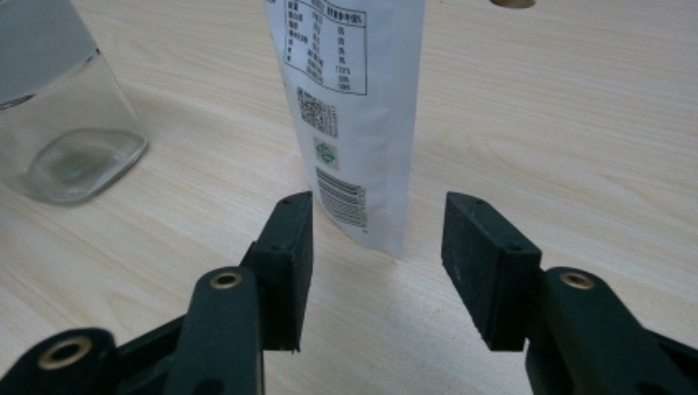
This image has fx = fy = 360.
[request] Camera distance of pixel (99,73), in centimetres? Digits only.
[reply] 19.7
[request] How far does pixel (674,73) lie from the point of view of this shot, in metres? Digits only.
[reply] 0.289
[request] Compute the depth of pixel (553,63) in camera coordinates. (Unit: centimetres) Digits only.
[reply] 30.3
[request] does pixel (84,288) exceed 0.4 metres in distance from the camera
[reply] No
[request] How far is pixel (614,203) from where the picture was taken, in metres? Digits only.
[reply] 0.201
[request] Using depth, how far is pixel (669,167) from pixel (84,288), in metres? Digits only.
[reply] 0.334
